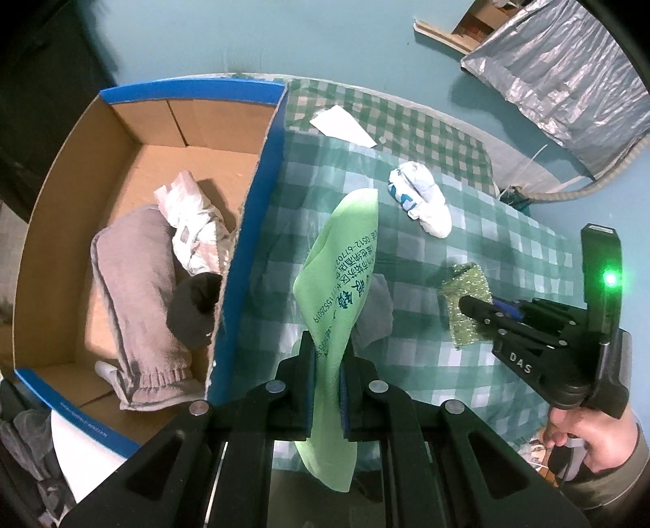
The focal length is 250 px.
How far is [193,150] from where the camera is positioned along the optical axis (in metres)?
0.244

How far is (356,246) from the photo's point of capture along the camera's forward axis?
0.116 meters

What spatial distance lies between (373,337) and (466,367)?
0.489ft

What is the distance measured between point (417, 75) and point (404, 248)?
0.673 m

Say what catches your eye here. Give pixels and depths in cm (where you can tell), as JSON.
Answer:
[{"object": "white cloth", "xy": [191, 223], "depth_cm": 19.1}, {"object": "grey towel", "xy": [134, 301], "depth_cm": 17.9}, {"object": "dark sock", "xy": [195, 309], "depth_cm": 16.7}, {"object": "box", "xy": [248, 228]}]

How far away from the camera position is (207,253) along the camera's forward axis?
188mm

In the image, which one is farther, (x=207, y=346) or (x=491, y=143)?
(x=491, y=143)

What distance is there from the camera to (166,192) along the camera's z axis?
0.658 feet

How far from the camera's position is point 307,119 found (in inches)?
25.72

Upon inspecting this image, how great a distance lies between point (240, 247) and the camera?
0.152 metres

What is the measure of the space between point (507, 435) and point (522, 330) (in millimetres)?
295

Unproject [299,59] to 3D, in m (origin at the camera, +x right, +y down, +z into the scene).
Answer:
(-0.071, -0.644, 0.547)

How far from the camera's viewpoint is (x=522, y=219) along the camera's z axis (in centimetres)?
32.0

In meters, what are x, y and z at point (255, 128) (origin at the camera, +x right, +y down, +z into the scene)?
(-0.064, -0.139, 0.206)

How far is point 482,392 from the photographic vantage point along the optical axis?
258 millimetres

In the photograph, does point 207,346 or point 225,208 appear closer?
point 207,346

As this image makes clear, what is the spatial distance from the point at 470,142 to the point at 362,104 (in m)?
0.434

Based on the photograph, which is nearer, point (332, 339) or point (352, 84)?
point (332, 339)
